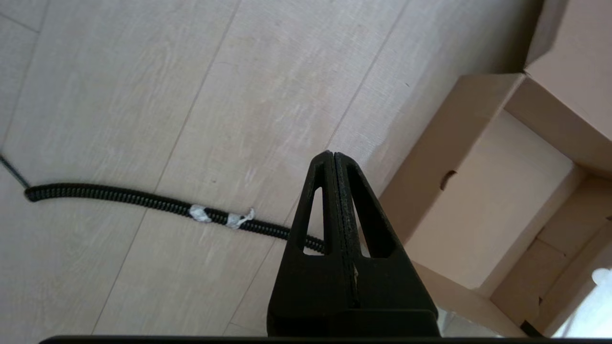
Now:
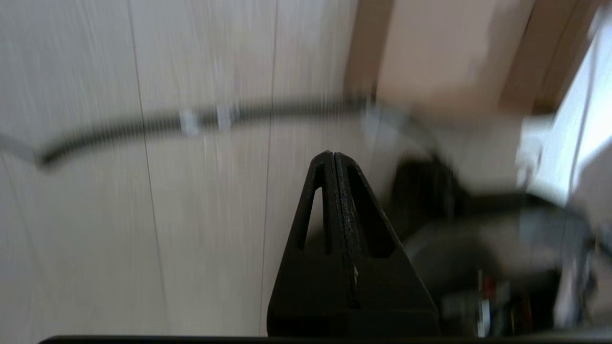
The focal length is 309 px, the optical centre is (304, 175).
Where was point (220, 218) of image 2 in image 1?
[191, 314]
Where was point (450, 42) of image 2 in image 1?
[469, 212]
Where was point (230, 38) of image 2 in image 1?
[267, 152]
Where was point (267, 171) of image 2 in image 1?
[258, 281]
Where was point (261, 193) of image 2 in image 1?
[243, 301]
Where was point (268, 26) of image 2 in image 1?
[307, 152]
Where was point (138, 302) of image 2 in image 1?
out of view
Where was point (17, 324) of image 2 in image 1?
out of view
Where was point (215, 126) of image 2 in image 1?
[222, 224]
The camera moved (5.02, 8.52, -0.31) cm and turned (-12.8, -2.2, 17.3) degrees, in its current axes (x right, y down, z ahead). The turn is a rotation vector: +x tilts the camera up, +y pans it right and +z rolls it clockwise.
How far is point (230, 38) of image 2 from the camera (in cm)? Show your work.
In image 1: (267, 152)
Lens distortion: small
Without the rotation = (267, 152) rotated by (12.8, 2.2, -17.3) degrees = (262, 92)
Parallax in y = 92 - 38 = 54 px
Pixels from centre = 92 - 175 = -83 px
Depth = (focal length * move down - pixels from centre * move ahead) / parallax = (309 * 8.52 - (-83) * (-0.31)) / 54 = (2632.68 - 25.73) / 54 = 2606.95 / 54 = 48.3 cm
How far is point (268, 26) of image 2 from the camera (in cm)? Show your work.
In image 1: (307, 152)
Lens distortion: small
Without the rotation = (307, 152) rotated by (12.8, 2.2, -17.3) degrees = (301, 80)
Parallax in y = 80 - 26 = 54 px
Pixels from centre = 80 - 175 = -95 px
Depth = (focal length * move down - pixels from centre * move ahead) / parallax = (309 * 8.52 - (-95) * (-0.31)) / 54 = (2632.68 - 29.45) / 54 = 2603.23 / 54 = 48.2 cm
